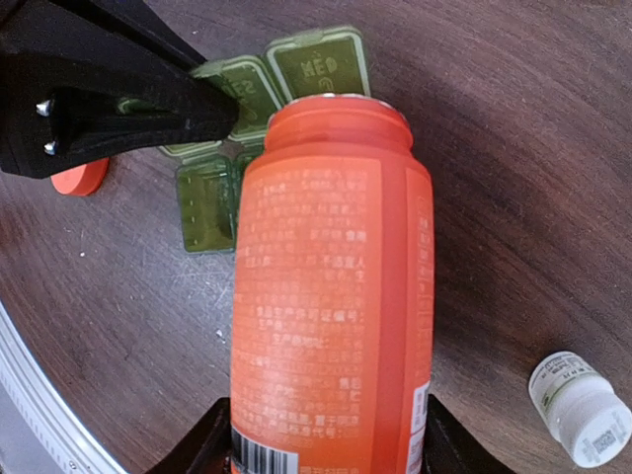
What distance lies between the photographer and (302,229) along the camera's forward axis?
0.067 m

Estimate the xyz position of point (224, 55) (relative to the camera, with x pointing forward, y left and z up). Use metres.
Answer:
(0.154, 0.051, 0.094)

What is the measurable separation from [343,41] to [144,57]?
5.5cm

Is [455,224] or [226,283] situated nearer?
[455,224]

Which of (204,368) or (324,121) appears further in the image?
(204,368)

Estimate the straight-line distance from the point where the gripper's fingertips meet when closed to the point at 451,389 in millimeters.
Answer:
69

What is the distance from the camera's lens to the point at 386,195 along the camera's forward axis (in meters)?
0.069

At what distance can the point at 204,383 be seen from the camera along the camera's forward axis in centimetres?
16.5

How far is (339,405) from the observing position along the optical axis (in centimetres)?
6.1

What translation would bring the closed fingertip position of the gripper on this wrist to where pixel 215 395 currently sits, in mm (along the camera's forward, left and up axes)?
(71, 59, -34)

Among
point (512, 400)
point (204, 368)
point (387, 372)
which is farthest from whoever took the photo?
point (204, 368)

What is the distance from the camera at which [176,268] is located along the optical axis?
0.545 feet

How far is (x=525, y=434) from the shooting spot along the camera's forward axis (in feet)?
0.393

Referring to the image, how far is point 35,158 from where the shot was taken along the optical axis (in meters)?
0.081

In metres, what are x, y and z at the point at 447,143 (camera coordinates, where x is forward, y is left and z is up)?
(0.127, -0.052, 0.037)

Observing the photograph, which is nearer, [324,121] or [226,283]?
[324,121]

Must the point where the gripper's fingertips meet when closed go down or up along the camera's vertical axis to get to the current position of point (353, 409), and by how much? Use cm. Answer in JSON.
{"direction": "up", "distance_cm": 1.9}

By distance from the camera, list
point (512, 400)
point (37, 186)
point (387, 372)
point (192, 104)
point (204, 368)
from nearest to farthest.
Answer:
point (387, 372) → point (192, 104) → point (512, 400) → point (204, 368) → point (37, 186)

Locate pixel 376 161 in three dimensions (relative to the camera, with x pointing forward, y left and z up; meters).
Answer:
(0.070, -0.012, 0.016)

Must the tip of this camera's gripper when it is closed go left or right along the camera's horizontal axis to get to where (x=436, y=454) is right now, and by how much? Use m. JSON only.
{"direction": "right", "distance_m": 0.029}

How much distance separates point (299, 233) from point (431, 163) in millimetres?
84

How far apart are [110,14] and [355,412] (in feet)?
0.393

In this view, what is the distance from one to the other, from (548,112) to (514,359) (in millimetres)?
108

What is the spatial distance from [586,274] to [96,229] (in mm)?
271

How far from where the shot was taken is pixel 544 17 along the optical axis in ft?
0.358

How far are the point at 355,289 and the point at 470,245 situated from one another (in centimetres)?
8.2

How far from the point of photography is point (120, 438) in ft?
0.636
